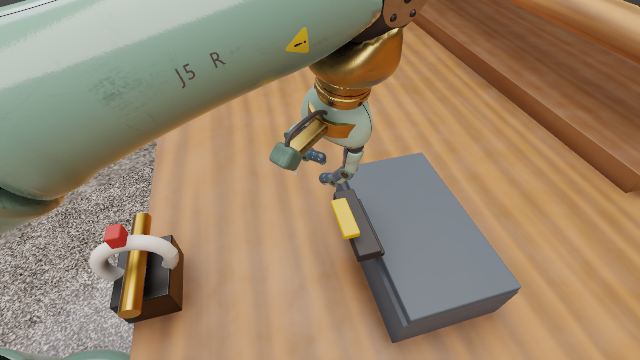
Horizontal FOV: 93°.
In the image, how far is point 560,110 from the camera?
61.4cm

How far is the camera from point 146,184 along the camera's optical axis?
1542 millimetres

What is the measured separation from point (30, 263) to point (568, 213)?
1758 mm

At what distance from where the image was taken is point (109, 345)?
1.044m

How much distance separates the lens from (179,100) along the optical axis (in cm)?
11.5

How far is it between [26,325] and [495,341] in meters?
1.470

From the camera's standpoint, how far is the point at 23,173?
0.324ft

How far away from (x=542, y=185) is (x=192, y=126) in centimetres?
65.5

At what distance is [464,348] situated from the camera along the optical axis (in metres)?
0.350

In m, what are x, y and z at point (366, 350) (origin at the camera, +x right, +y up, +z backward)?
(0.052, -0.192, -0.347)

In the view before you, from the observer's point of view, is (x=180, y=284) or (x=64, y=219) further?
(x=64, y=219)

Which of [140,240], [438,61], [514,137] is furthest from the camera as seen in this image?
[438,61]

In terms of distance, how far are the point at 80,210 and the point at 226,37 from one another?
5.612 feet

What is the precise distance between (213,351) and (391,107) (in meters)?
0.559

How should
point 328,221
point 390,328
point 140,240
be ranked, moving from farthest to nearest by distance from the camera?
point 328,221 → point 390,328 → point 140,240

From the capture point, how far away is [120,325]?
1.088 meters

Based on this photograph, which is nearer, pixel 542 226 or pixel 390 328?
pixel 390 328

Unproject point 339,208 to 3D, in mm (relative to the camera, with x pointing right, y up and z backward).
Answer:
(22, -32, -342)

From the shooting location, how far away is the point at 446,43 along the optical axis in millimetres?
881

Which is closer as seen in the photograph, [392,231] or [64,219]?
[392,231]

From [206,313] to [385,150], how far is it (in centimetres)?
39.9

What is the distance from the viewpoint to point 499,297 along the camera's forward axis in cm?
32.9

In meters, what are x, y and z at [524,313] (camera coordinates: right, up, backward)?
(0.252, -0.165, -0.379)
